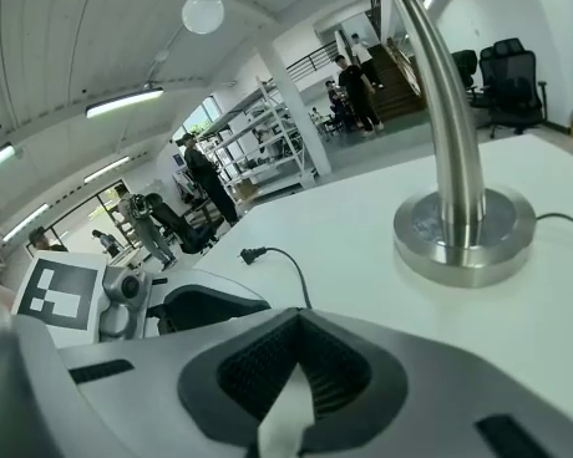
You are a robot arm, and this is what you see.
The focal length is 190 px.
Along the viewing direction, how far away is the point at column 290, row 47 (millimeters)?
3734
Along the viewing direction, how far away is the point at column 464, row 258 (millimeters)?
116
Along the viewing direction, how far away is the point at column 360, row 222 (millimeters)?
273
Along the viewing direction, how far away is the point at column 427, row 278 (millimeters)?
144
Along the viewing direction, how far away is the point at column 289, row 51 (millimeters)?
3798
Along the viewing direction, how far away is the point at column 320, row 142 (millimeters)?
3040
